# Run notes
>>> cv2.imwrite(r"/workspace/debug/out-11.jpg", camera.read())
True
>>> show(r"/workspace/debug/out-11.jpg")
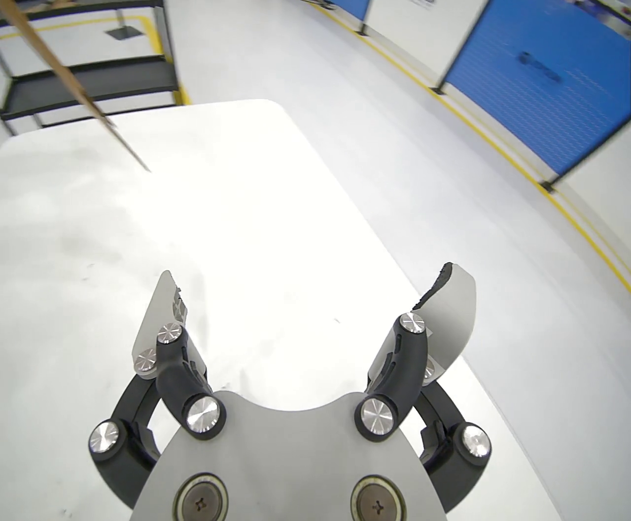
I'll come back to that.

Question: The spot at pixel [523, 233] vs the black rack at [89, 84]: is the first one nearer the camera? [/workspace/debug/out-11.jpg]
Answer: Nope

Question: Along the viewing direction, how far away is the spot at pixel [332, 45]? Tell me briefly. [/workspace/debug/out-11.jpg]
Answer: It's 241.2 cm away.

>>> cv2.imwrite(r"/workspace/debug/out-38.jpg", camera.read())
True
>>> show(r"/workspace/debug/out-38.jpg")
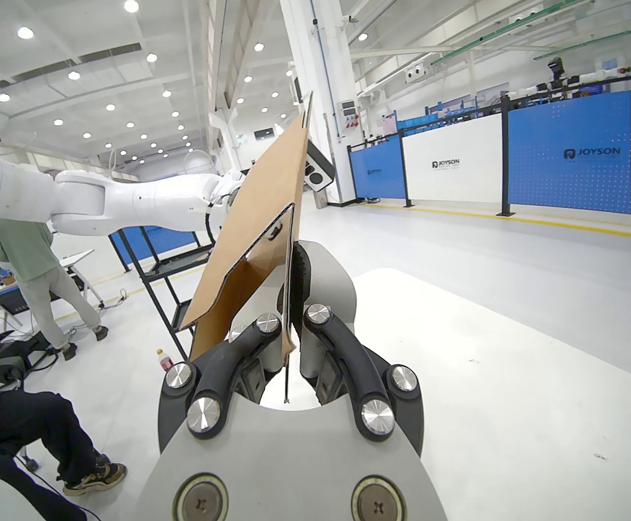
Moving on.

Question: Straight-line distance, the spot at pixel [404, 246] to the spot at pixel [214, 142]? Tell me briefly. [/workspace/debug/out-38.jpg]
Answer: Roughly 507.3 cm.

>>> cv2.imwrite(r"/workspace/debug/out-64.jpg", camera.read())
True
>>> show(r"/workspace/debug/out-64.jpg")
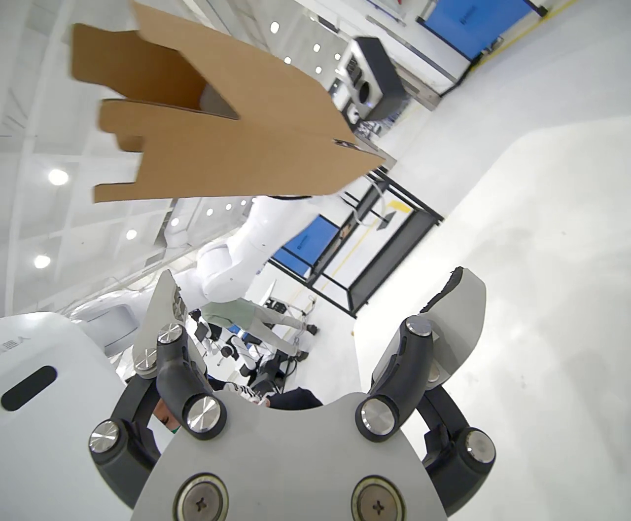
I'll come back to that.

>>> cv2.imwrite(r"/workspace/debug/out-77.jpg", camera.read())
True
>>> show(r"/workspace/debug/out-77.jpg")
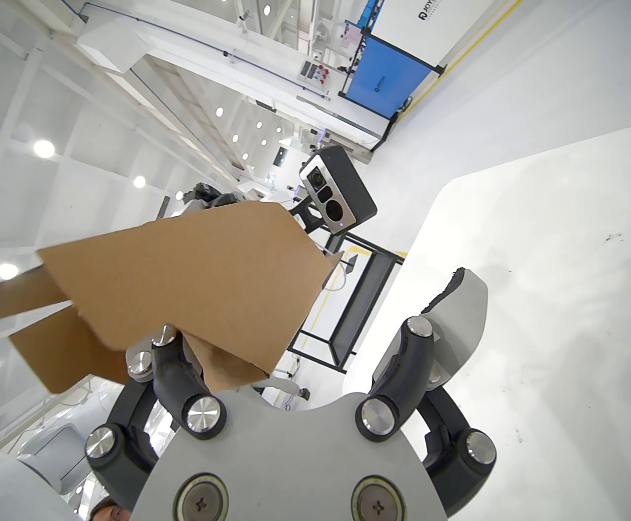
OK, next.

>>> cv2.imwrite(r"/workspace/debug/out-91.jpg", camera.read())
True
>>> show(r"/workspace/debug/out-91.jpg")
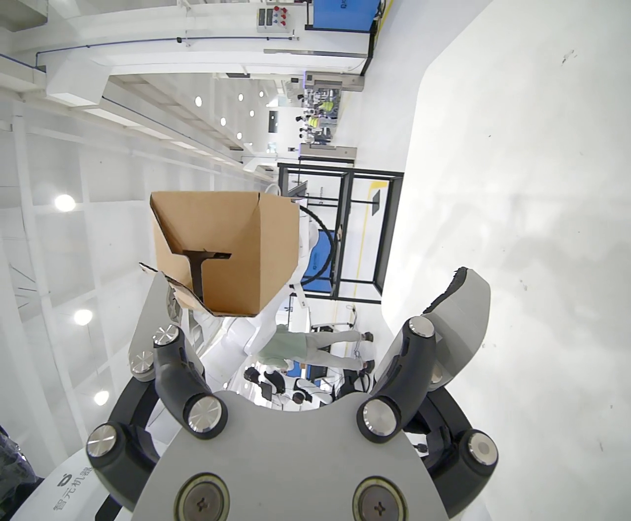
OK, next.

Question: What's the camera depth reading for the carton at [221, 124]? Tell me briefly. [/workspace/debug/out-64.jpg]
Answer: The depth is 11.0 cm.

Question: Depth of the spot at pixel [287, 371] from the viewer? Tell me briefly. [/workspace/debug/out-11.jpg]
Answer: About 29.6 cm from the camera.

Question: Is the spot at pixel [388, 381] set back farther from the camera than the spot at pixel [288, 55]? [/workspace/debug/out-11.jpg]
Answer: Nope

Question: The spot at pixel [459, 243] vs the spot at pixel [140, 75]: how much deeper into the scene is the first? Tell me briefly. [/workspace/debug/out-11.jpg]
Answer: The spot at pixel [459, 243] is farther by 29.3 cm.

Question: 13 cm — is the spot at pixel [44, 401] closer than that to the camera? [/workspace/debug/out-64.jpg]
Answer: Nope

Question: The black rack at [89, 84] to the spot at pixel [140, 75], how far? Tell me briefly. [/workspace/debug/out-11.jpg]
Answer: About 21.2 cm.

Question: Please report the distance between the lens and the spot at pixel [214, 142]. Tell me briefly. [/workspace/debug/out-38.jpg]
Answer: 548.8 cm, roughly.

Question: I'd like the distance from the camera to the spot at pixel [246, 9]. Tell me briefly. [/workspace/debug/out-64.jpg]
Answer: Depth: 338.0 cm.

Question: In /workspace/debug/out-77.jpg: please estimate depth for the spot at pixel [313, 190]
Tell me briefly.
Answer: Depth: 20.2 cm.

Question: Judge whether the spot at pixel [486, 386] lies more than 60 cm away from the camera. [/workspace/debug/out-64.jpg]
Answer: Nope

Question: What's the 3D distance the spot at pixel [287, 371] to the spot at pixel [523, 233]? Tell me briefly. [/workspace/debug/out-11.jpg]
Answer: Best guess: 193.8 cm.

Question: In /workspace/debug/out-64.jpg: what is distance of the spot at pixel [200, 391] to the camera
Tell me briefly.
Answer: Depth: 6.9 cm.

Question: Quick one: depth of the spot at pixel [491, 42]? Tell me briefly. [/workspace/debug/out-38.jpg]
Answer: Estimated at 338.5 cm.

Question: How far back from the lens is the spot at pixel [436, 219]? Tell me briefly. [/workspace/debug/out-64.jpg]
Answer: 123.3 cm, roughly.

